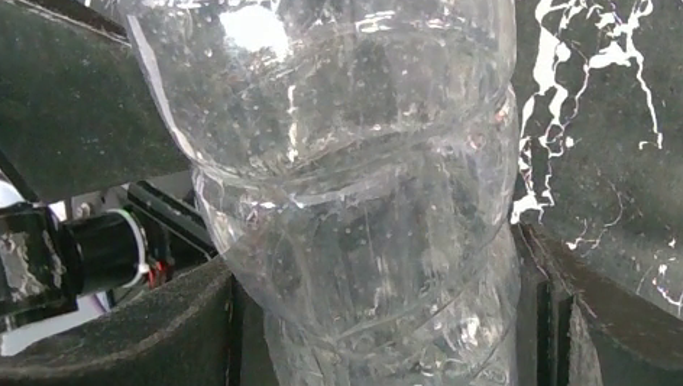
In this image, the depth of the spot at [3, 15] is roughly 0.150 metres.
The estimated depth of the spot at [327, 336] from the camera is 0.100 metres.
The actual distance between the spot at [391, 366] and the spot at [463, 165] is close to 0.035 metres.
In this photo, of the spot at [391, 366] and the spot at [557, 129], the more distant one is the spot at [557, 129].
